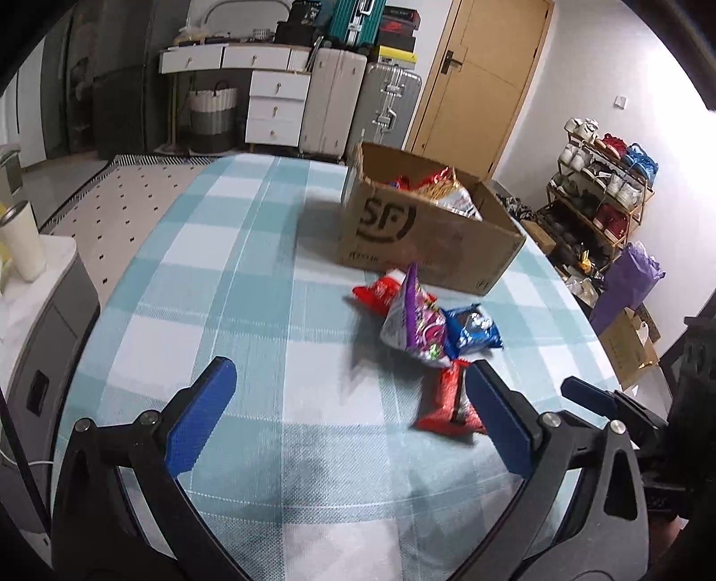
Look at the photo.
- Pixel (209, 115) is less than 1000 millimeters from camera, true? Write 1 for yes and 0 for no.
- 0
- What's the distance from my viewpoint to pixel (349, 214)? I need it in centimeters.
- approximately 27.0 centimeters
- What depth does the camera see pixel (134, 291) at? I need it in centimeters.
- approximately 21.3 centimeters
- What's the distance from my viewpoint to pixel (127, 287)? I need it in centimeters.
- approximately 21.4 centimeters
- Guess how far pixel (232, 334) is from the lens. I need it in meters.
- approximately 0.217 meters
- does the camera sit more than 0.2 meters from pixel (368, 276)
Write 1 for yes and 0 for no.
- 1
